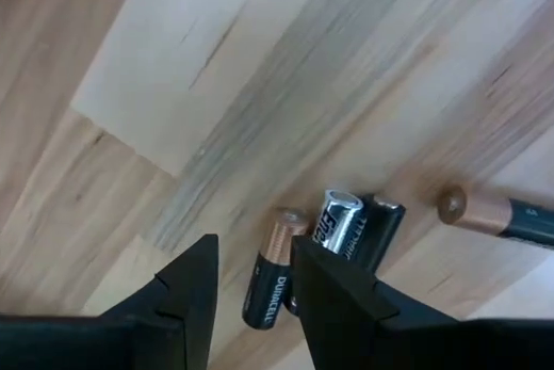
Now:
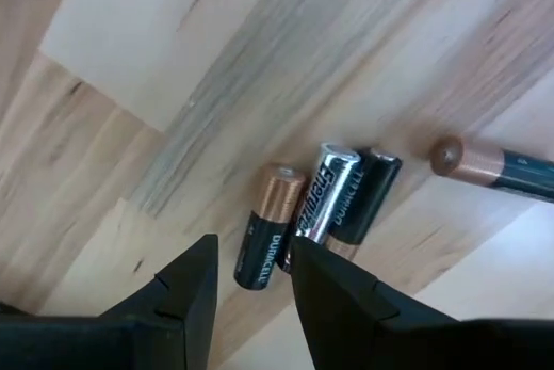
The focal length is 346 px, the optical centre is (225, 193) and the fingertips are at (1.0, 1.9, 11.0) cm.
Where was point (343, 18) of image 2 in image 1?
[345, 74]
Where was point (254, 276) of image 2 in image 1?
[260, 316]
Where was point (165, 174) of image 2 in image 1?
[178, 214]
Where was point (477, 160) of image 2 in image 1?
[483, 210]
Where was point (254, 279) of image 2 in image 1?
[261, 319]
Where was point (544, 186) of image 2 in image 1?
out of view
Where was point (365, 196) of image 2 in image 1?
[370, 242]
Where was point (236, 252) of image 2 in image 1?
[244, 292]
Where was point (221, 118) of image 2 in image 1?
[230, 165]
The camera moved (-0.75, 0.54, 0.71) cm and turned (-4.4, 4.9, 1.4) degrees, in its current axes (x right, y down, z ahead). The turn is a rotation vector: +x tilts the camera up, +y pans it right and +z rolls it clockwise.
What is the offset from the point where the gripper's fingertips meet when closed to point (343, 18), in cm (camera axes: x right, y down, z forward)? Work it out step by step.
Match in image 1: (345, 74)
Lens distortion: small
Without the rotation = (345, 74) rotated by (4.4, -4.9, -1.4) degrees = (313, 44)
Parallax in x = 313 − 343 = -30 px
Pixels from centre = 313 − 225 = 88 px
Depth = (focal length × move right − pixels from centre × move ahead) ÷ parallax = (346 × (-0.75) − 88 × 0.71) ÷ (-30) = (-259.5 − 62.48) ÷ (-30) = -321.98 ÷ (-30) = 10.7 cm
Right of the camera = (x − centre x) × depth ÷ focal length = (343 − 225) × 10.7 ÷ 346 = 3.6 cm
Down from the camera = (y − centre y) × depth ÷ focal length = (18 − 193) × 10.7 ÷ 346 = -5.4 cm
From the fingertips = (right, down, depth) − fingertips = (3.6, -5.4, 10.7) − (1.0, 1.9, 11.0) = (2.6, -7.3, -0.3) cm
If I closed now, would that point be between the fingertips? no
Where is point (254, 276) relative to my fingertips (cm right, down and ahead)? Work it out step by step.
Match in image 1: (260, 316)
Lens distortion: small
Without the rotation = (260, 316) rotated by (4.4, -4.9, -1.4) degrees = (232, 286)
Parallax in x = 232 − 254 = -22 px
Pixels from centre = 232 − 225 = 7 px
Depth = (focal length × move right − pixels from centre × move ahead) ÷ parallax = (346 × (-0.75) − 7 × 0.71) ÷ (-22) = (-259.5 − 4.97) ÷ (-22) = -264.47 ÷ (-22) = 12.0 cm
Right of the camera = (x − centre x) × depth ÷ focal length = (254 − 225) × 12.0 ÷ 346 = 1.0 cm
Down from the camera = (y − centre y) × depth ÷ focal length = (276 − 193) × 12.0 ÷ 346 = 2.9 cm
From the fingertips = (right, down, depth) − fingertips = (1.0, 2.9, 12.0) − (1.0, 1.9, 11.0) = (0.0, 1.0, 1.0) cm
If I closed now, would that point be between the fingertips? maybe
